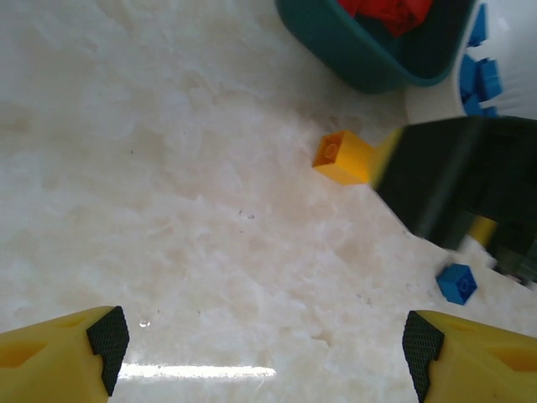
- Suppose a robot must pull the small blue brick at (456, 281), not push it, so it ends up further off-centre in the image. Which side of the small blue brick at (456, 281) should the gripper hold, left or right?
A: right
B: left
- A
- Suppose the picture is rotated 270 degrees counterclockwise. Is the dark teal tray at (377, 62) then in the top or bottom half?
A: bottom
B: top
- A
